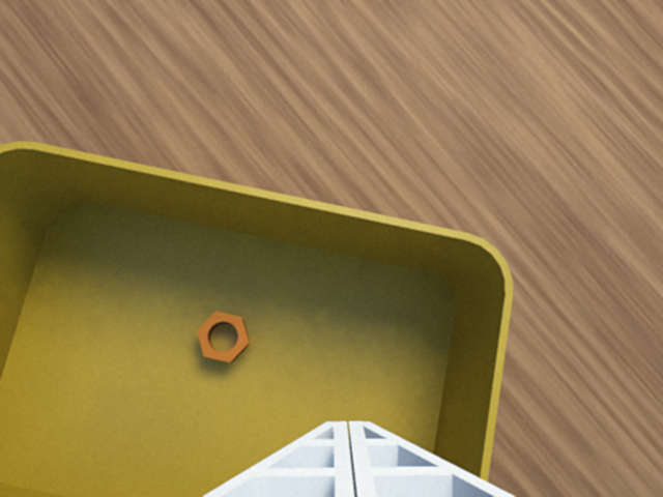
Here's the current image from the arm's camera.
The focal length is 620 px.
How far does the camera sit from the point at 349,264 (cm)? Number only.

23.0

Where along the depth axis is the nut at pixel 209,328, counting from the camera (cm)? Number only.

21.3

From the camera, how far is the point at 477,463 (cm)? Number only.

17.0

From where this photo was taken, how far away is the bin at pixel 260,258 (cm)? Number only.

22.8

Okay, how far behind the point at 63,467 does the point at 377,123 sit (cm)? Number only.

3.6

From this vantage point, how far off is the point at 382,304 (cm)? Number only.

22.8

Could you tell me how far apart the nut at pixel 209,328 and the point at 382,304 really are (cm)? Number only.

6.3

